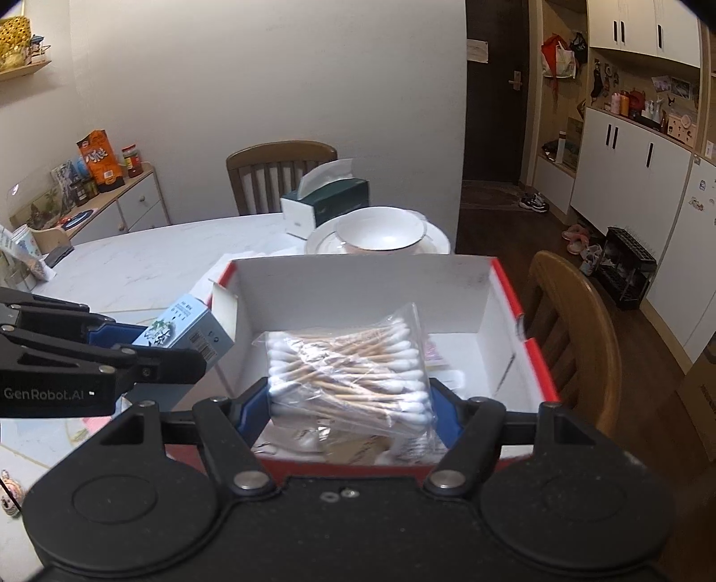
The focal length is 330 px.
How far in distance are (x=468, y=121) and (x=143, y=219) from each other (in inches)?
100.12

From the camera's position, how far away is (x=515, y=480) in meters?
0.052

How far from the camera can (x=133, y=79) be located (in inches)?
35.40

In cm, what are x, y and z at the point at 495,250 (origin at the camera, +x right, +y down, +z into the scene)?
(89.1, -33.9, 190.7)

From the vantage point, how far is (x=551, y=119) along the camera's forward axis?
2146 millimetres

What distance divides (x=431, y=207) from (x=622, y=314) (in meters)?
1.280

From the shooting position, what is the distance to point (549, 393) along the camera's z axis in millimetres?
192

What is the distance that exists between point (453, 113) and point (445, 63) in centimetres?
20.3

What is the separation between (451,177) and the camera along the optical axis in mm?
1243

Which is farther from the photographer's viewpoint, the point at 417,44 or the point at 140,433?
the point at 417,44

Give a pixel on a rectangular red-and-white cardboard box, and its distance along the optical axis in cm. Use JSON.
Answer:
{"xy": [529, 345], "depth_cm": 22.8}

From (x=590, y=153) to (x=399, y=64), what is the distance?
5.350 feet

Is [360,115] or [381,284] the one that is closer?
[381,284]

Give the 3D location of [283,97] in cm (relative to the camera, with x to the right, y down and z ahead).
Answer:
(-24.8, -76.3, 103.5)

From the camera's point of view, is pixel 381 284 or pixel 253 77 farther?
pixel 253 77

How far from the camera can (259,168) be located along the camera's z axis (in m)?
1.204

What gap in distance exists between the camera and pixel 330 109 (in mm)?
1074

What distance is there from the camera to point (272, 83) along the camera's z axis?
99.8cm
